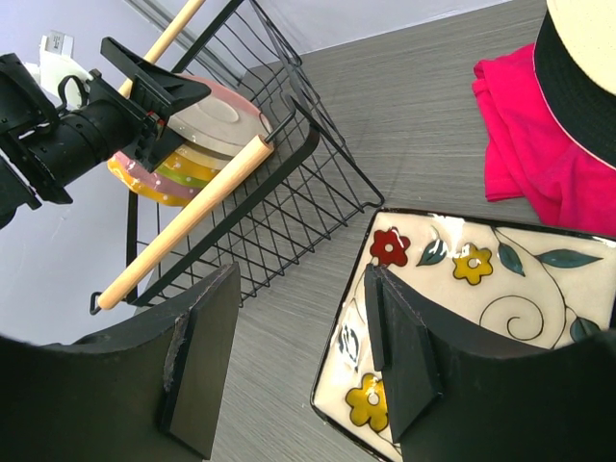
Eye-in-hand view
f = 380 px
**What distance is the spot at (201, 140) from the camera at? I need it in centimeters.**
It's about 53.2 cm away.

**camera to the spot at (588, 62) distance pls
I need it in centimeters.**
Estimated at 31.8 cm.

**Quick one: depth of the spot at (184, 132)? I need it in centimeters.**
Roughly 51.9 cm.

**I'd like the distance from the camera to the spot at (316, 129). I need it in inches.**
Somewhere near 13.7 in.

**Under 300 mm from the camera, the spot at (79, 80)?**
No

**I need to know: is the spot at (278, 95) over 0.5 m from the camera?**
Yes

